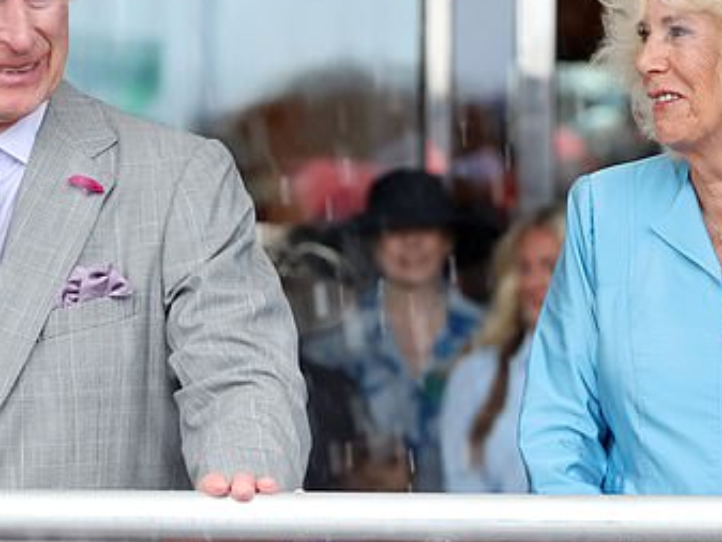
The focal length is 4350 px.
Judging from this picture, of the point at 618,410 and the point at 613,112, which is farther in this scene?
the point at 613,112

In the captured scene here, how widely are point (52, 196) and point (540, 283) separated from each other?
5800 mm

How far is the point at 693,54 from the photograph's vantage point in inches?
240

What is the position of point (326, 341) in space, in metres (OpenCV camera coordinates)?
(-0.10, 0.21, 12.87)

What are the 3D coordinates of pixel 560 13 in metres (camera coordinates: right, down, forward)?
(0.71, -0.91, 15.47)

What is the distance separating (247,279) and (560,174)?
988cm

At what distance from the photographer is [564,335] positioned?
605 cm

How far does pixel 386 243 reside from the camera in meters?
12.4

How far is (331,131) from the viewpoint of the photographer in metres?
15.2

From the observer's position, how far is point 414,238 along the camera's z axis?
39.7ft

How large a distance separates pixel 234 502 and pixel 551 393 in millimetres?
1509

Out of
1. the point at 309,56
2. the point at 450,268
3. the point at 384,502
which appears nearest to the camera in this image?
the point at 384,502

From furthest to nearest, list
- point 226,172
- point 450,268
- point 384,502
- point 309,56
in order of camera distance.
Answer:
point 309,56 → point 450,268 → point 226,172 → point 384,502

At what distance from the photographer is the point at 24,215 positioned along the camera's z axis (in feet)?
18.8

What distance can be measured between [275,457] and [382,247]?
7.48 m

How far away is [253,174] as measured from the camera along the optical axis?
14.8m

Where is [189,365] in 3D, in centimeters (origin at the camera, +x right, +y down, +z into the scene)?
(-22, 12, 551)

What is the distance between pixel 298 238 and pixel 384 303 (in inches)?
74.4

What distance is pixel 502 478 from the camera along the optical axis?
36.5ft

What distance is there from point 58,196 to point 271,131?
9.17 meters

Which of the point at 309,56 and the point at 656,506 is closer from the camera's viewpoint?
the point at 656,506

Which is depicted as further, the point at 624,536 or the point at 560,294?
the point at 560,294

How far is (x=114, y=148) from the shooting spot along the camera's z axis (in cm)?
590
